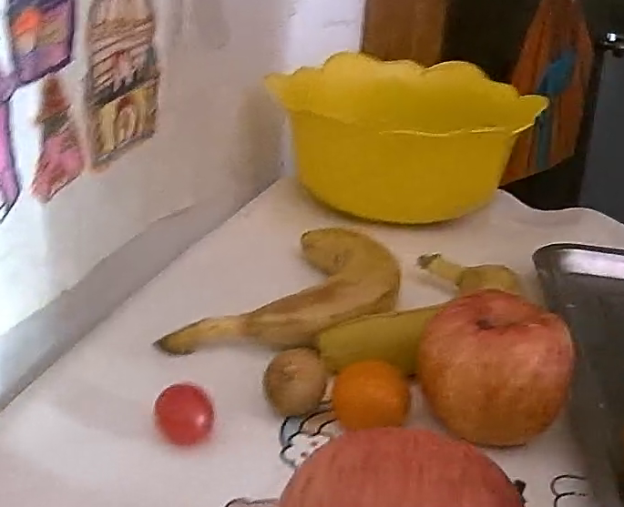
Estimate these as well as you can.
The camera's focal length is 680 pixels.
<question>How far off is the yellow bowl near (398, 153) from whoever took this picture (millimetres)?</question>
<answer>The depth is 471 millimetres.</answer>
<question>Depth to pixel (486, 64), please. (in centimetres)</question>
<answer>87.5 centimetres.</answer>
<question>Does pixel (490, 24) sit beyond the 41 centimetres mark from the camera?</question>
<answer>Yep</answer>
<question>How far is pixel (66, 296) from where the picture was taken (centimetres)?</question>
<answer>Roughly 32.9 centimetres.</answer>
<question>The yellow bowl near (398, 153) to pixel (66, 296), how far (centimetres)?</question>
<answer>Around 24.8 centimetres, point to point.</answer>
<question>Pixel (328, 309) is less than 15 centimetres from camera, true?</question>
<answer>Nope</answer>
